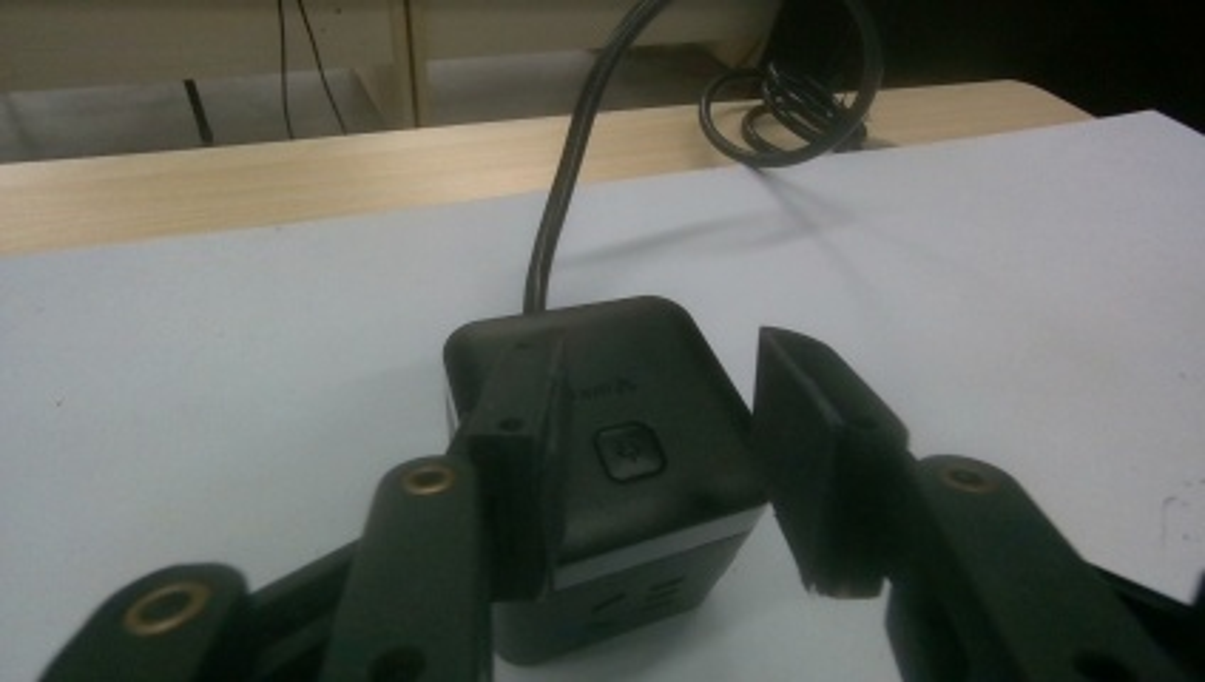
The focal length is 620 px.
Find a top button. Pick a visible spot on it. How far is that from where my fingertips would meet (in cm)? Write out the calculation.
Where the fingertips would meet: pixel (655, 382), depth ≈ 11.4 cm
Top button: pixel (635, 453), depth ≈ 11.8 cm
Forward = object depth - fingertip depth = 11.8 - 11.4 = 0.4 cm
Right of the fingertips ≈ -0.3 cm
Down from the fingertips ≈ 1.4 cm
Total distance = √(forward² + right² + down²) = √(0.4² + (-0.3)² + 1.4²) = 1.5 cm
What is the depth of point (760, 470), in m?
0.12
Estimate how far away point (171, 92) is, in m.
1.55
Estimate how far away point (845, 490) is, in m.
0.08
